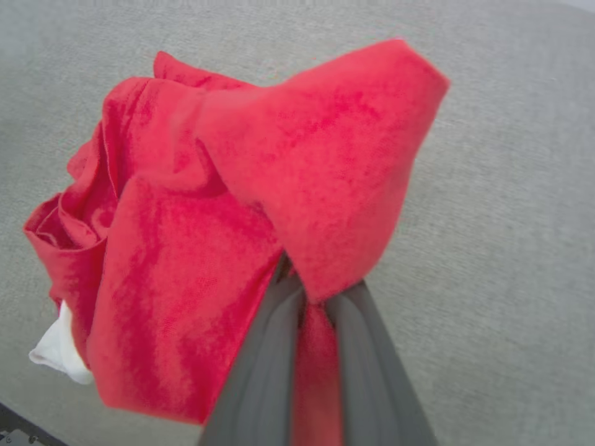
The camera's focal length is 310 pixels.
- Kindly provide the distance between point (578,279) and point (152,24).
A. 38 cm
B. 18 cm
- A
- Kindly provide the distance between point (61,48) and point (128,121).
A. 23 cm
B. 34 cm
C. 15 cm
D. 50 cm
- C
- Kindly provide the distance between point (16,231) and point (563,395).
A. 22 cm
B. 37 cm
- B
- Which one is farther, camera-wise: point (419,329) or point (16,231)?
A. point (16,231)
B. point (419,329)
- A
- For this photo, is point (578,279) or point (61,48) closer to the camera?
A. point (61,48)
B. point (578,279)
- B
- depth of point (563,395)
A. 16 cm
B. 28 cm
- A
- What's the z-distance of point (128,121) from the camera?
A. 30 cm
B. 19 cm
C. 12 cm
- B
